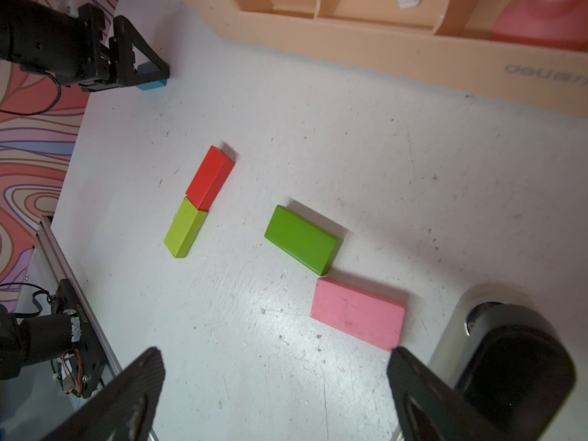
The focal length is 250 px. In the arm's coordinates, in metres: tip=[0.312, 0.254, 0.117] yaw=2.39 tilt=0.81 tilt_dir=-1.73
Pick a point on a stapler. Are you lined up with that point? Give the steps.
Stapler: pixel (502, 344)
Where the gripper would land if lowered vertically: (348, 320)
Error right in the image ≈ 0.074 m
Error up in the image ≈ 0.006 m (measured parallel to the ground, though from here the point appears below the landing spot)
Image right, in the arm's axes = (cos(yaw), sin(yaw)) = (cos(2.39), sin(2.39)) = (-0.731, 0.683)
Image up, in the arm's axes = (-sin(yaw), cos(yaw)) = (-0.683, -0.731)
Move = error right × image right + error up × image up = 0.074 × (-0.731, 0.683) + 0.006 × (-0.683, -0.731) = (-0.058, 0.046) m
New position = tip + move = (0.312, 0.254) + (-0.058, 0.046) = (0.254, 0.300) m
Length of the move = √((-0.058)² + 0.046²) = 0.074 m
Lined up (within 0.02 m)? 0.074 ≥ 0.02, so no
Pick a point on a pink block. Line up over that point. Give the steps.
Pink block: pixel (358, 313)
Where the gripper would land if lowered vertically: (348, 320)
Error right in the image ≈ 0.007 m
Error up in the image ≈ 0.005 m
Image right, in the arm's axes = (cos(yaw), sin(yaw)) = (cos(2.39), sin(2.39)) = (-0.731, 0.683)
Image up, in the arm's axes = (-sin(yaw), cos(yaw)) = (-0.683, -0.731)
Move = error right × image right + error up × image up = 0.007 × (-0.731, 0.683) + 0.005 × (-0.683, -0.731) = (-0.009, 0.001) m
New position = tip + move = (0.312, 0.254) + (-0.009, 0.001) = (0.303, 0.255) m
Length of the move = √((-0.009)² + 0.001²) = 0.009 m
Lined up to begin with (within 0.02 m)? 0.009 < 0.02, so yes
